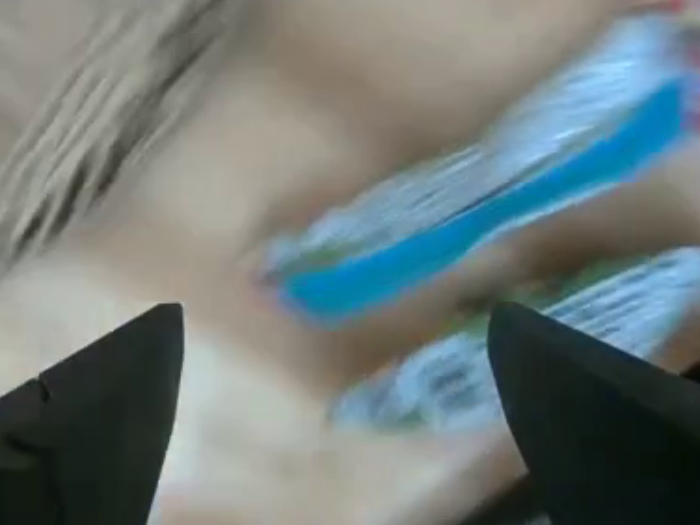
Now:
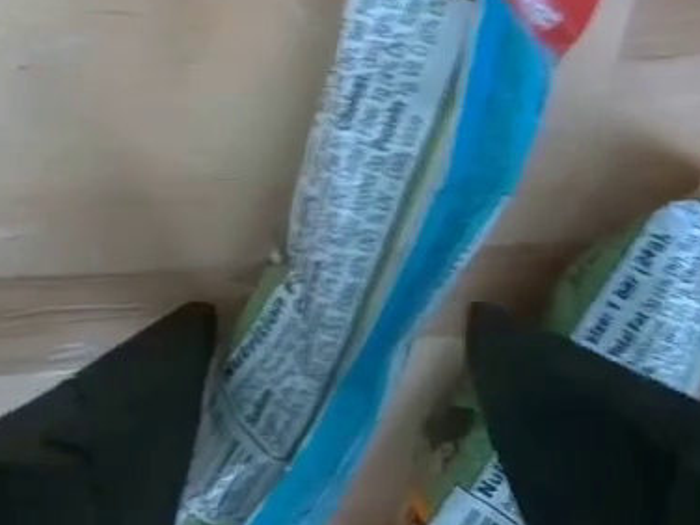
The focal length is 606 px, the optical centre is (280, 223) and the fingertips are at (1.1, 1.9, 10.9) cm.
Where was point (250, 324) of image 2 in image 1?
[438, 162]
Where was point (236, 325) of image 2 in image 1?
[430, 160]
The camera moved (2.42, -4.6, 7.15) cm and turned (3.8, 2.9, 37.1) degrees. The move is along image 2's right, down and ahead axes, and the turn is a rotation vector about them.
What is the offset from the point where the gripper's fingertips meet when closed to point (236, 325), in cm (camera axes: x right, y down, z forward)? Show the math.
Same point in image 1: (430, 160)
Lens distortion: small
With the camera's turn undone = (430, 160) rotated by (-3.8, -2.9, -37.1) degrees = (344, 131)
Disparity in y = 131 - 325 = -194 px
Pixels from centre = 131 - 223 = -92 px
Depth = (focal length × move down - pixels from centre × move ahead) / disparity = (606 × (-4.6) - (-92) × 7.15) / (-194) = (-2787.6 - (-657.8)) / (-194) = -2129.8 / (-194) = 11.0 cm
Right of the camera = (x - centre x) × depth / focal length = (236 - 280) × 11.0 / 606 = -0.8 cm
Down from the camera = (y - centre y) × depth / focal length = (325 - 223) × 11.0 / 606 = 1.9 cm
From the fingertips = (right, down, depth) - fingertips = (-0.8, 1.9, 11.0) - (1.1, 1.9, 10.9) = (-1.9, 0.0, 0.1) cm
Between the fingers? yes
